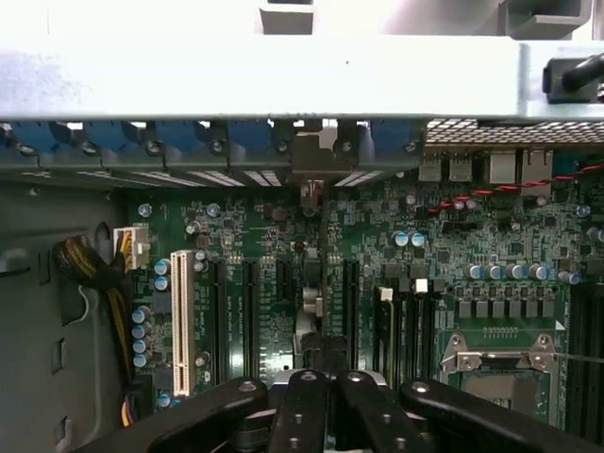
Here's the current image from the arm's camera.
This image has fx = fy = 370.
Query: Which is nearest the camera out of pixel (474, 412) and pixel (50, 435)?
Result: pixel (474, 412)
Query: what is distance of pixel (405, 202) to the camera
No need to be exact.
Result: 23 cm
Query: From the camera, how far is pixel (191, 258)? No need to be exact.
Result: 22 cm
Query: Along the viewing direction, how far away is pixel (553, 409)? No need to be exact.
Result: 23 cm
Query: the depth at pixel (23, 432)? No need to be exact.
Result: 15 cm
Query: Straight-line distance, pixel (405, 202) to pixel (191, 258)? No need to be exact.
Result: 13 cm
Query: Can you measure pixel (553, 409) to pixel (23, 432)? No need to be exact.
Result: 29 cm
